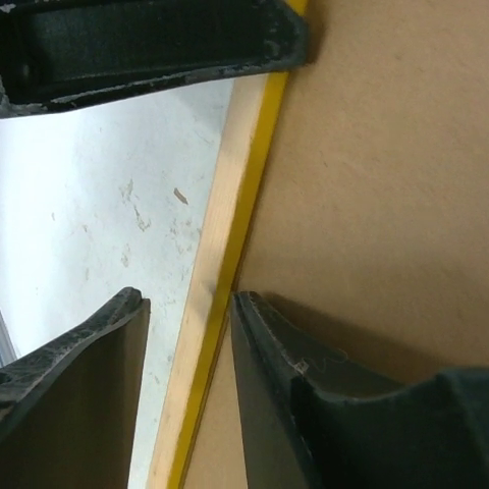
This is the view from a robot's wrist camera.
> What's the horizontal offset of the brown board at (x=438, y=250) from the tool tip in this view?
right 0.063 m
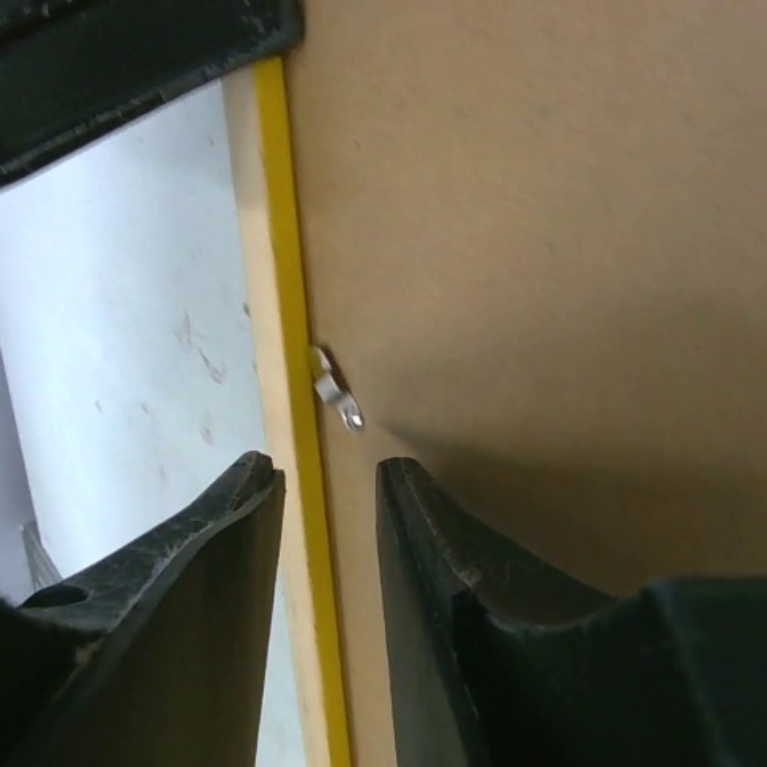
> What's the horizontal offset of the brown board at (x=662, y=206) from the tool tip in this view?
right 0.048 m
